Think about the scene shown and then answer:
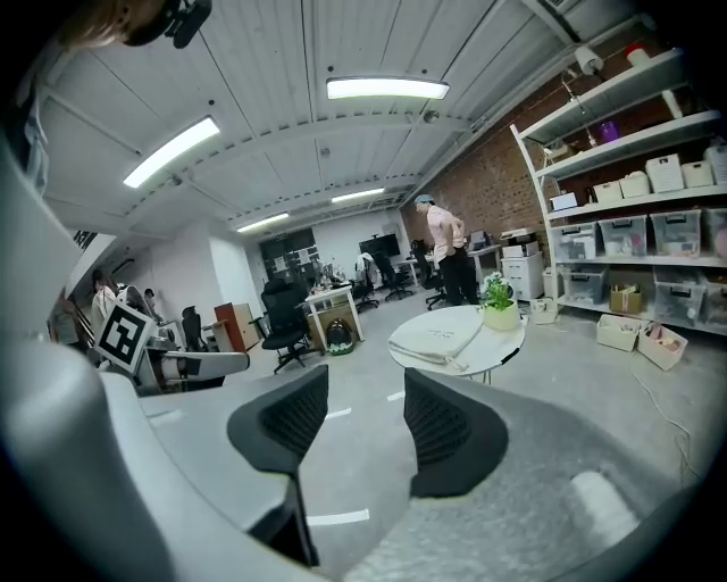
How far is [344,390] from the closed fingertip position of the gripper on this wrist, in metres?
1.460

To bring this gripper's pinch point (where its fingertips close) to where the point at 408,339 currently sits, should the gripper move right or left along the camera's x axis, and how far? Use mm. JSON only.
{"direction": "right", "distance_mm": 167}

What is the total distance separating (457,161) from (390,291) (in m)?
3.531

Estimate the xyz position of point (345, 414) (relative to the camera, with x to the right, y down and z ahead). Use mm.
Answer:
(-121, 913, 1026)

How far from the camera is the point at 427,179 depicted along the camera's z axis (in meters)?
3.384

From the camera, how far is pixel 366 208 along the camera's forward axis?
14.594 ft

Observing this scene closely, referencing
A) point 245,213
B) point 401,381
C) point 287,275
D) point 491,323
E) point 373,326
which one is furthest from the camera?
point 287,275

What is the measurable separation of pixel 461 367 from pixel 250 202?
4.063 m

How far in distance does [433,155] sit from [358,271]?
9.629 feet

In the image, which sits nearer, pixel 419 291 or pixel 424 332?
pixel 424 332

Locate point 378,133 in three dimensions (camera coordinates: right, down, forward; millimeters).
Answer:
(233, -2250, 2084)

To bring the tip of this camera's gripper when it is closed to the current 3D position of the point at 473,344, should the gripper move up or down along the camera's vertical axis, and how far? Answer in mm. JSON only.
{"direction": "down", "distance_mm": 129}

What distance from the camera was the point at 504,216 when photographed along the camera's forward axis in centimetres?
204.0

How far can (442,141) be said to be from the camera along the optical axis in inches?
95.80

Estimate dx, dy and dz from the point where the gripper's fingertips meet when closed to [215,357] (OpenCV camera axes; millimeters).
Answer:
(-148, 25, 32)

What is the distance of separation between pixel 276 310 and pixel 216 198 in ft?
7.831

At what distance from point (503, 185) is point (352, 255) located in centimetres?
359.8

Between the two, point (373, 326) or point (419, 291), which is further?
point (419, 291)

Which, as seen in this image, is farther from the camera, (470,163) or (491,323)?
(470,163)

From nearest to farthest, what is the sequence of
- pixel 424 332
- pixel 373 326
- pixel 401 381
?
pixel 424 332, pixel 401 381, pixel 373 326

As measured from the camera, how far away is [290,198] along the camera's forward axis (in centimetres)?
337.5

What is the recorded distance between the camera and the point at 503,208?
2.007m

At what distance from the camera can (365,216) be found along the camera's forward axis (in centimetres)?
455.4

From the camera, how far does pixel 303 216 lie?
159.15 inches

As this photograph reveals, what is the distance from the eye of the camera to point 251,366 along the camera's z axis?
81.74 inches

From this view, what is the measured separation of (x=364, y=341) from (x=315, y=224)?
3.467 m

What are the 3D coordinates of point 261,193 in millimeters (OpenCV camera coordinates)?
(-1941, -1720, 2787)
